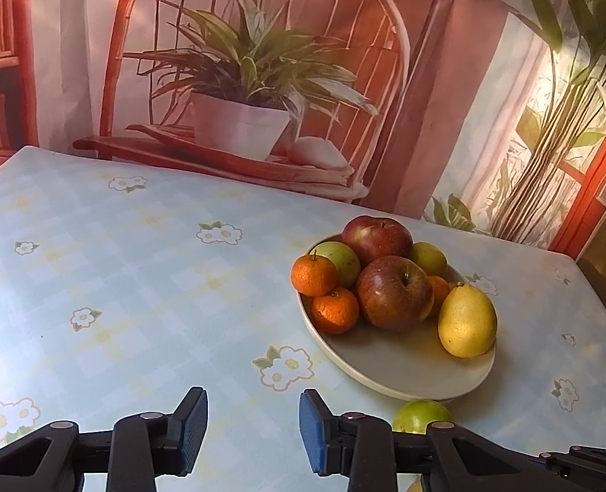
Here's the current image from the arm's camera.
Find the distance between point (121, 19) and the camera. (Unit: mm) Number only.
454
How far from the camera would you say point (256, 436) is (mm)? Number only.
251
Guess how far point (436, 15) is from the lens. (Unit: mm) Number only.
469
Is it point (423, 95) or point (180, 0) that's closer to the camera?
point (180, 0)
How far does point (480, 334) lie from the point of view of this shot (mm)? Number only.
320
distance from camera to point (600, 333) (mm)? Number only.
462
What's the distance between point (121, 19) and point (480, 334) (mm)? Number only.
563
